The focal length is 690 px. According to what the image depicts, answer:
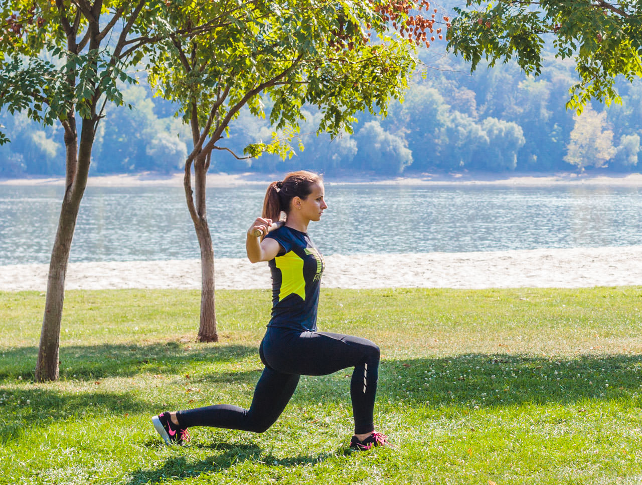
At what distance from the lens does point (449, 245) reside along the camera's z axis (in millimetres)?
38812

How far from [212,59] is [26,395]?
5.24m

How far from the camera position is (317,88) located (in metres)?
9.62

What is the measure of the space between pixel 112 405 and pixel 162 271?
2015cm

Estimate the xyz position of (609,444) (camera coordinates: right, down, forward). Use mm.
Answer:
(2124, 1489, 5090)

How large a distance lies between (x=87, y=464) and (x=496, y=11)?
704cm

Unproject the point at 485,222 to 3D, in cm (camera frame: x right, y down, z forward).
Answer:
(1320, -159, 5541)

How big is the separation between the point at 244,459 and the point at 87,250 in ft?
114

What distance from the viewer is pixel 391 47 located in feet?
35.0

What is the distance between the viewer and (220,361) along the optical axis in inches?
383

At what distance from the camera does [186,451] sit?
508 centimetres

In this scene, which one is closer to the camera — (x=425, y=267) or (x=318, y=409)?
(x=318, y=409)

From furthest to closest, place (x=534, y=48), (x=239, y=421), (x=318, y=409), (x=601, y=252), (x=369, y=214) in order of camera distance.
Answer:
(x=369, y=214) > (x=601, y=252) > (x=534, y=48) > (x=318, y=409) > (x=239, y=421)

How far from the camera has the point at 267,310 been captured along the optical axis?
615 inches

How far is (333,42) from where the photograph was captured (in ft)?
31.0

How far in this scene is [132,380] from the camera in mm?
8469

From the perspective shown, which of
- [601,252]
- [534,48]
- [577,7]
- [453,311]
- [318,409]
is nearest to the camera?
[318,409]

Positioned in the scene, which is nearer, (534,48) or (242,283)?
(534,48)

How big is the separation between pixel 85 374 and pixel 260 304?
25.8ft

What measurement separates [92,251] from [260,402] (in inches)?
1351

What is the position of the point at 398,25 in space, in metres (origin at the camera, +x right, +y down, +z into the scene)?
(1.21, -3.37, 10.71)

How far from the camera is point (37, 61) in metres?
7.38

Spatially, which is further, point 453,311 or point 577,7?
point 453,311
